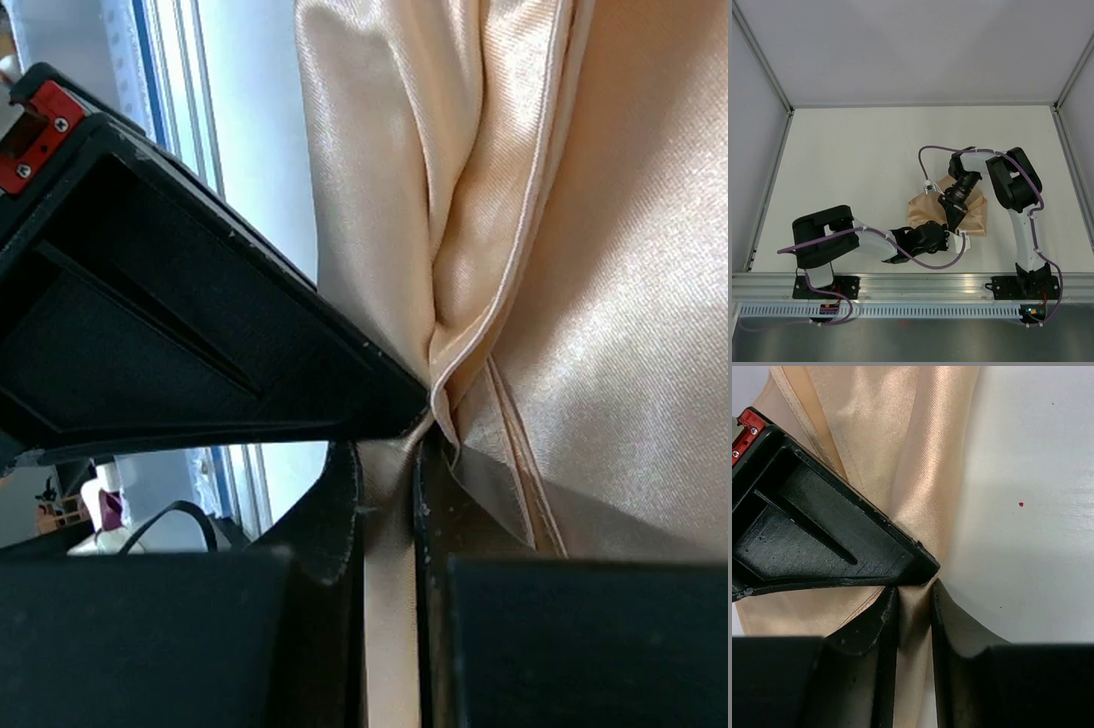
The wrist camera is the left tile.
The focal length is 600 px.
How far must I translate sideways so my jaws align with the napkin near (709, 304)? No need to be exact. 5cm to the right
